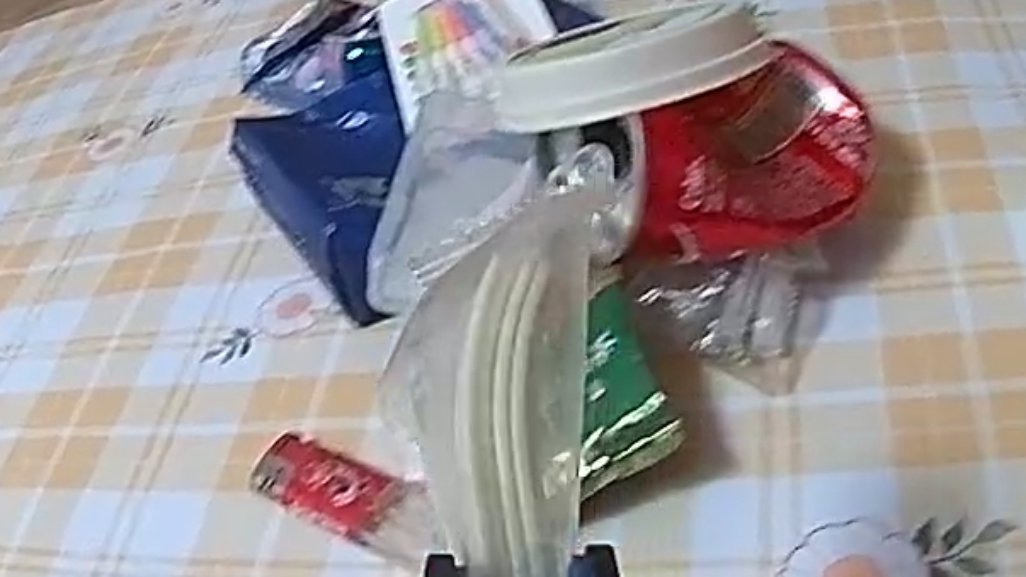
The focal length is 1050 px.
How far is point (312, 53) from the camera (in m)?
0.51
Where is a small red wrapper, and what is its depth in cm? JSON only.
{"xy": [336, 484], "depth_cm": 30.7}
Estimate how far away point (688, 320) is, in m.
0.31
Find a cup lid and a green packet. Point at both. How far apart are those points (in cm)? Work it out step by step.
Cup lid: pixel (633, 67), depth ≈ 28.1 cm
Green packet: pixel (625, 399), depth ≈ 28.0 cm
Gap in the image plane ≈ 9.1 cm
Depth gap = 28.1 − 28.0 = 0.1 cm
Straight-line distance = √(gap in the image plane² + depth gap²) = √(9.1² + 0.1²) = 9.1 cm
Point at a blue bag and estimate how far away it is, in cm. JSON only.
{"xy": [327, 169], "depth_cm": 38.9}
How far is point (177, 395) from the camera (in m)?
0.37
